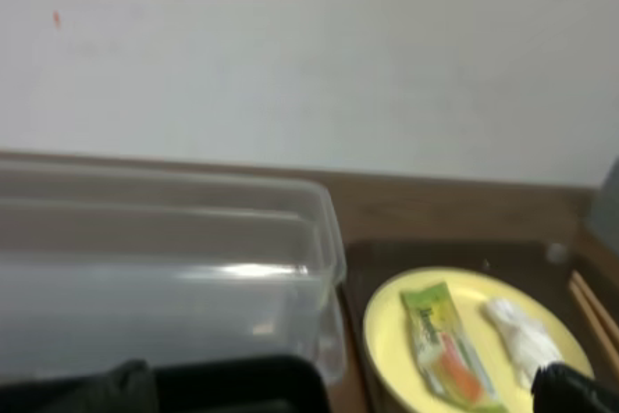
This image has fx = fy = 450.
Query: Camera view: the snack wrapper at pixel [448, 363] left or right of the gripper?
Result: right
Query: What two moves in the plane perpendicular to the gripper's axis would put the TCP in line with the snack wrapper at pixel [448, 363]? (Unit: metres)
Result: 0.082 m to the right / 0.181 m down
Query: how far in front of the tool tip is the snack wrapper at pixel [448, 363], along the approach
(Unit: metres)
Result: 0.202 m
